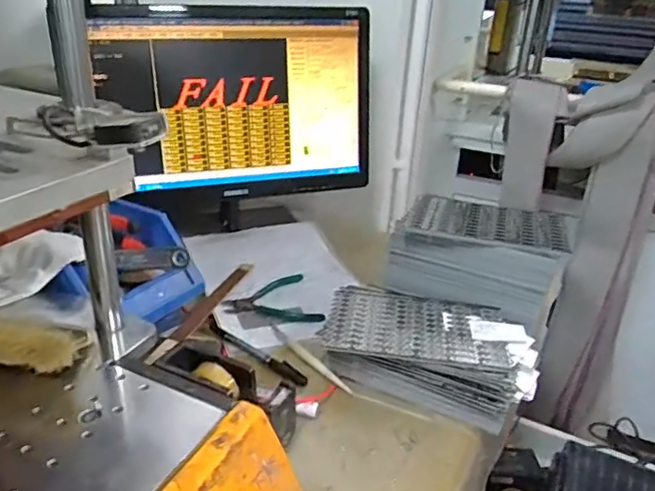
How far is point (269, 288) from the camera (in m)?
0.720
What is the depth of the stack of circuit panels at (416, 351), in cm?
62.4
